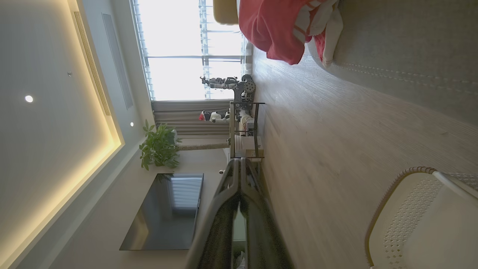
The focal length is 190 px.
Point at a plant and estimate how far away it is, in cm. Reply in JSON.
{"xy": [158, 145], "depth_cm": 364.4}
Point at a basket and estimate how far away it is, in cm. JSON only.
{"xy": [422, 220], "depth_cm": 38.4}
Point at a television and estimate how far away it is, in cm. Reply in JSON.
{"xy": [164, 211], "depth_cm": 250.3}
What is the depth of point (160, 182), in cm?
300.0
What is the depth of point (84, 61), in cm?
286.0
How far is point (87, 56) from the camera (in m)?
2.848
